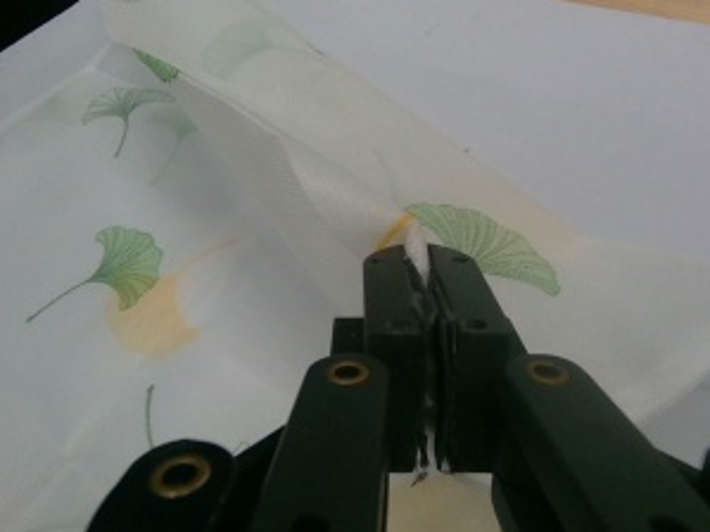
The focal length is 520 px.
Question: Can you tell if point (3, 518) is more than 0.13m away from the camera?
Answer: yes

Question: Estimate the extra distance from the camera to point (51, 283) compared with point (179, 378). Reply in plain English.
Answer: Compared with point (179, 378), point (51, 283) is farther from the lens by 0.041m.

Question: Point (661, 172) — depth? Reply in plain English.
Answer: The distance between the lens and point (661, 172) is 0.206m.

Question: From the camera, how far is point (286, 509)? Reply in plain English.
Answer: The camera sees point (286, 509) at a depth of 0.052m.

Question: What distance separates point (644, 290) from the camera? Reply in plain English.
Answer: Point (644, 290) sits 0.178m from the camera.

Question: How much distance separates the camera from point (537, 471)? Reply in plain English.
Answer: Looking through the camera, point (537, 471) is about 0.062m away.

